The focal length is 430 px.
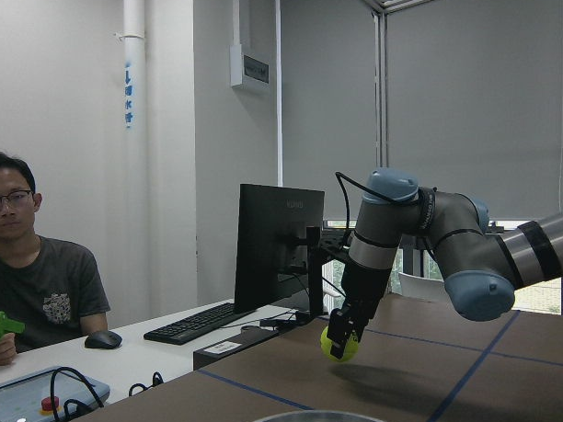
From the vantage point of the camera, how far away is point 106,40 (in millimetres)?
2538

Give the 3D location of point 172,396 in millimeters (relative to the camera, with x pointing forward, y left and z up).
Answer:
(651, 167, -285)

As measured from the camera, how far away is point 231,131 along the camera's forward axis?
8.555 ft

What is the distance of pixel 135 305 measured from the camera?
2.538 meters

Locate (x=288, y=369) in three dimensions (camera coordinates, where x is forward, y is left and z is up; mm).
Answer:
(752, -12, -280)

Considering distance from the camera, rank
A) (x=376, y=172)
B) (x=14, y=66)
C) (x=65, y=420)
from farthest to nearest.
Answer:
(x=14, y=66), (x=65, y=420), (x=376, y=172)

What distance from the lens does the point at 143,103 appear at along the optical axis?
2527 millimetres

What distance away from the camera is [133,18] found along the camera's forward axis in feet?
8.132

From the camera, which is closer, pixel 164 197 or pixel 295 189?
pixel 295 189

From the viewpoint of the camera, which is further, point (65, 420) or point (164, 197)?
point (164, 197)

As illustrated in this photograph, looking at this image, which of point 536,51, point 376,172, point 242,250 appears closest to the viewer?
point 376,172

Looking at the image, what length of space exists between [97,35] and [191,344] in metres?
2.068

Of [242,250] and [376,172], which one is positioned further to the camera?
[242,250]

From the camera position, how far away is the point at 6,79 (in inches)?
84.95

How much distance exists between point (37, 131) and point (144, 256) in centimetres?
88.7

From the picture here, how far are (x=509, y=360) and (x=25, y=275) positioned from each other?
1.267 metres

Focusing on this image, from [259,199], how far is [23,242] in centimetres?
73.0

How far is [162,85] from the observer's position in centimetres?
250.2

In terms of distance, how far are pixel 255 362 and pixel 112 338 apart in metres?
0.627

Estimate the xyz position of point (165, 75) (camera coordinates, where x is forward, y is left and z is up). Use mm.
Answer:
(2486, 673, 783)

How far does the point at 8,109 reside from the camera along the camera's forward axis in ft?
7.103

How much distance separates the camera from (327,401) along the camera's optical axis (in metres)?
0.627

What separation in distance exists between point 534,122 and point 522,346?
1.310m
